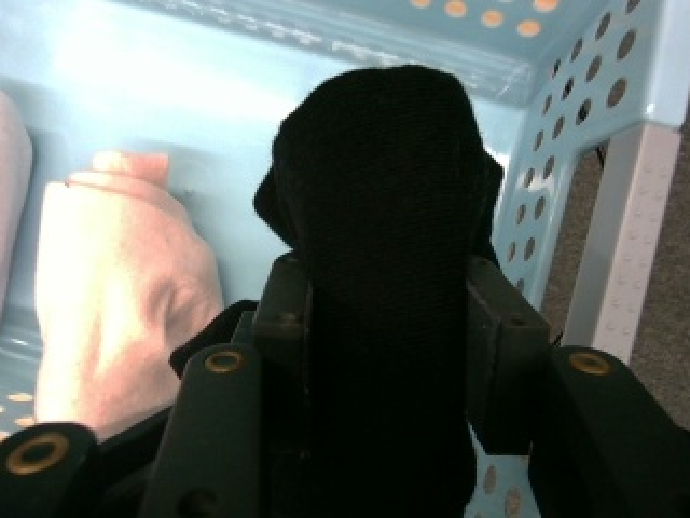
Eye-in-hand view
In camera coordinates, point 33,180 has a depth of 0.203 m.
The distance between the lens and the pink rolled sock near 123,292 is 0.151 m.
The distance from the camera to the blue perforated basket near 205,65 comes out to 0.207 m.
